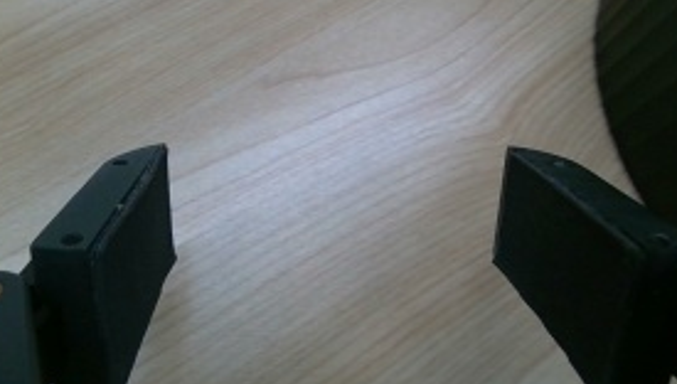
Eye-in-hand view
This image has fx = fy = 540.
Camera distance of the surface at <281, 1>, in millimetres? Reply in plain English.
The depth of the surface at <281, 1> is 159 millimetres.
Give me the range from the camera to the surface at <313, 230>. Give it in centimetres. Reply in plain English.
From where the picture was taken, the surface at <313, 230> is about 13.6 centimetres away.
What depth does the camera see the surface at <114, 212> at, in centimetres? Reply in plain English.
In this image, the depth of the surface at <114, 212> is roughly 7.5 centimetres.
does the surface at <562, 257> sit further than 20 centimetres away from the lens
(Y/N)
N
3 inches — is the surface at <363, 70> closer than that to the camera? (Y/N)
N
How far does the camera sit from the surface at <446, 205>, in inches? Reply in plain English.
Looking through the camera, the surface at <446, 205> is about 5.8 inches away.
